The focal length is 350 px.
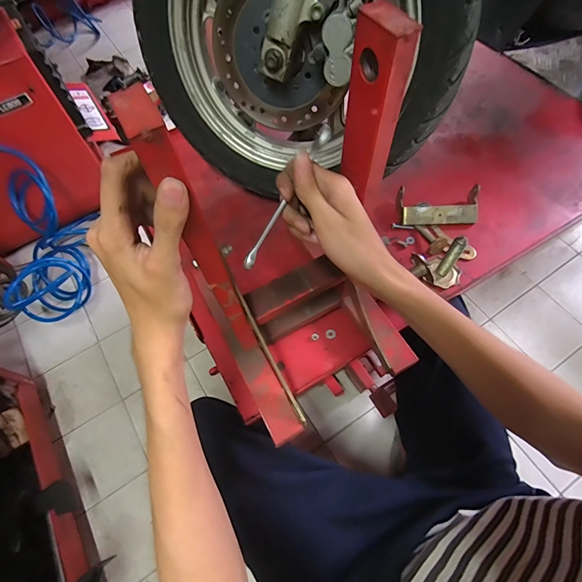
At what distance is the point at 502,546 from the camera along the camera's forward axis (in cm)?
36.9

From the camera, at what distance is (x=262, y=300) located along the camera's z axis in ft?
1.390

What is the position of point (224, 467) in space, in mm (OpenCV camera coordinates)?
(-91, 239, 475)

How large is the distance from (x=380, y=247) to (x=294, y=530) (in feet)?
1.359

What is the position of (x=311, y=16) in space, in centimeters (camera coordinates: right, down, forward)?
(2.2, -29.4, 37.5)

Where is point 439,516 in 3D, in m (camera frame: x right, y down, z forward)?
(0.203, 0.308, 0.476)

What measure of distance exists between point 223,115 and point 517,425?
56.9cm

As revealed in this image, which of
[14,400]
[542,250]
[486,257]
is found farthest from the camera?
[542,250]

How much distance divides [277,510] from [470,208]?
561 mm

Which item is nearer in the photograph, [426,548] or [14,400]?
[426,548]

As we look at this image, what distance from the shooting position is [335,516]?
49.2 cm

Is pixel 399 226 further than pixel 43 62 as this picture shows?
No

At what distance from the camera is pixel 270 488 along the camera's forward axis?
48.7cm

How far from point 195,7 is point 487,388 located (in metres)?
0.591

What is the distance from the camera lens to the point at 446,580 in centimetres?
38.7

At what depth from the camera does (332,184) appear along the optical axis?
0.928ft

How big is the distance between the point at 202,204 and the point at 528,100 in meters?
0.710

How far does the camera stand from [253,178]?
59.2cm

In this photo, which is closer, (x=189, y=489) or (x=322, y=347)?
(x=189, y=489)

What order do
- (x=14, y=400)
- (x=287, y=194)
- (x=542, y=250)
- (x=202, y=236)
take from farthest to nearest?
(x=542, y=250), (x=14, y=400), (x=287, y=194), (x=202, y=236)

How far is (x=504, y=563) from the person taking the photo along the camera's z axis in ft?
1.171

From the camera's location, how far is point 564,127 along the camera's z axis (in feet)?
2.300

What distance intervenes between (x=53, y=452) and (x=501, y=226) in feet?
3.674
